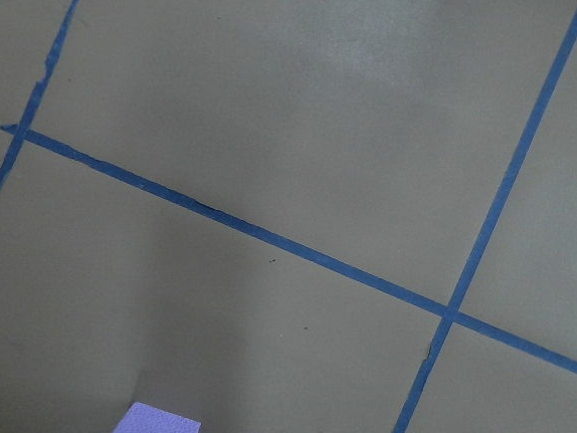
Query: How far is the point at [205, 90] from me, looking through this camera? (Unit: mm) Roughly is fine.
Result: 396 mm
Query: Report the depth value at the point at [79, 3]. (Unit: mm) Roughly is fine.
Result: 392 mm
Query: Q: distance between the point at [205, 90] and the point at [180, 174]? (Unit: mm) Roughly is fine.
Result: 75 mm
Query: Next, the distance between the point at [79, 3] and the point at [183, 416]. (Unit: mm) Roughly is fine.
Result: 366 mm
Query: Is the separation between the point at [332, 175] and the camera under 200 mm? Write 1 for yes and 0 for no.
Result: 0
Query: What's the distance from my viewpoint to the point at [2, 184]? (Unit: mm) Roughly is fine.
Result: 392 mm
Query: Quick one: depth of the point at [45, 397]? (Unit: mm) Roughly is fine.
Result: 395 mm
